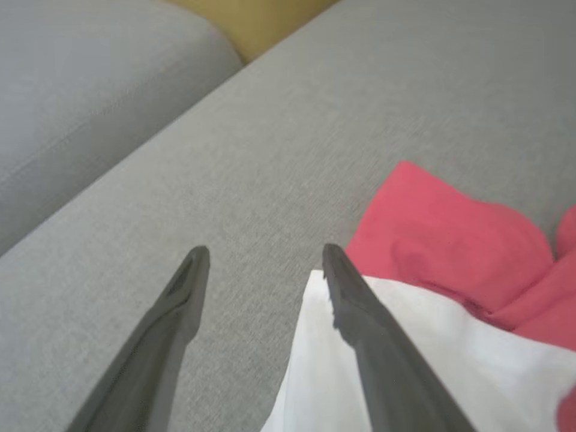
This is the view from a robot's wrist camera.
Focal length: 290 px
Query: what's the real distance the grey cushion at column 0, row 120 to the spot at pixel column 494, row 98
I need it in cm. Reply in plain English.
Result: The direct distance between the grey cushion at column 0, row 120 and the spot at pixel column 494, row 98 works out to 52.0 centimetres.
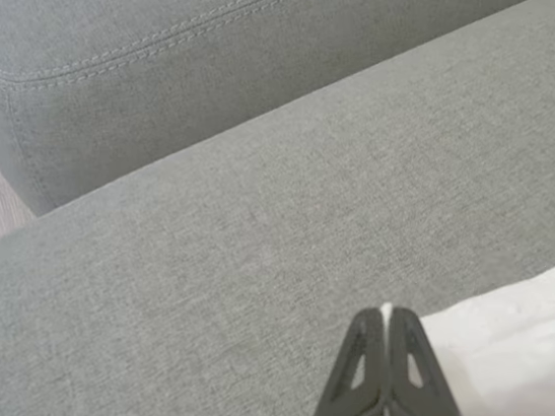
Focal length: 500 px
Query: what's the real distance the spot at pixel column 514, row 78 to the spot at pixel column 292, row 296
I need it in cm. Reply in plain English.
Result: The direct distance between the spot at pixel column 514, row 78 and the spot at pixel column 292, row 296 works out to 14.5 centimetres.
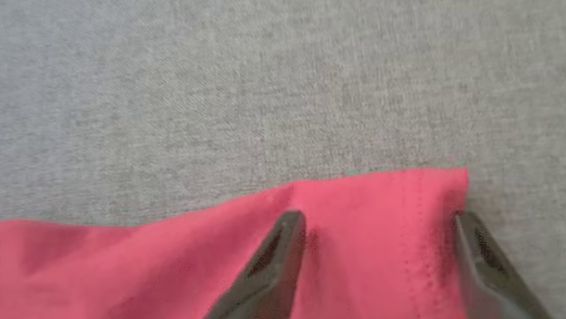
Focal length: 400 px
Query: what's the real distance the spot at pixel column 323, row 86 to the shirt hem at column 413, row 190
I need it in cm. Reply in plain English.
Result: The direct distance between the spot at pixel column 323, row 86 and the shirt hem at column 413, row 190 works out to 5.1 centimetres.
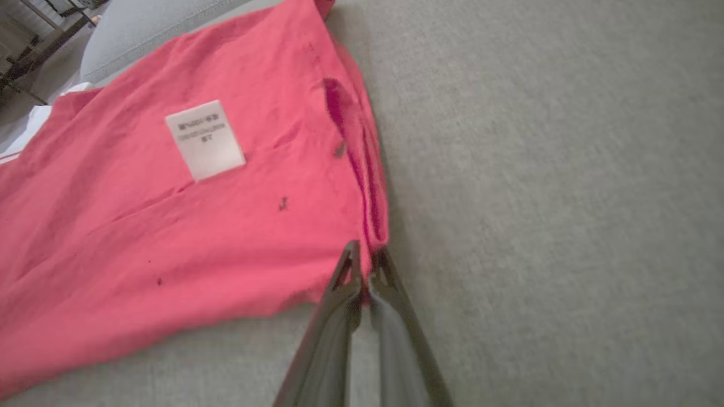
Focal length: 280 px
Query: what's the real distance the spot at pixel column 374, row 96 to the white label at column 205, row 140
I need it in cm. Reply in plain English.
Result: The direct distance between the spot at pixel column 374, row 96 and the white label at column 205, row 140 works out to 9.2 centimetres.
